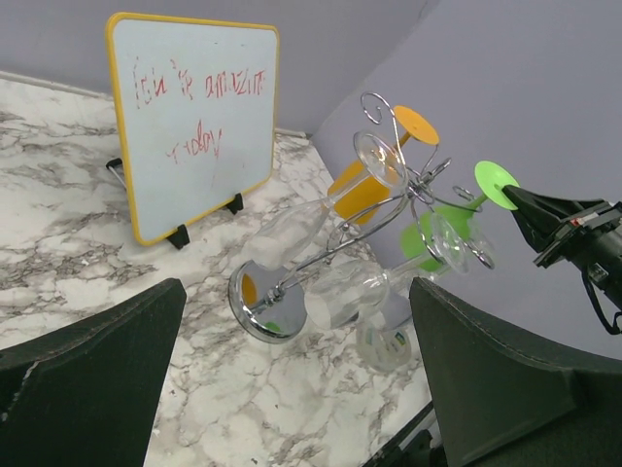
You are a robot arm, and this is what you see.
estimated depth of point (590, 290): 45.0 centimeters.
point (214, 403) observed depth: 48.7 centimeters.
point (430, 359) or point (307, 343) in front: Point (430, 359).
depth to point (217, 175): 61.7 centimeters.
point (316, 63) depth value: 84.5 centimeters.
depth to point (336, 171): 105.7 centimeters.
est. distance point (307, 343) to point (430, 359): 54.1 centimeters.
3D dist point (217, 175) to point (336, 171): 49.9 centimeters.
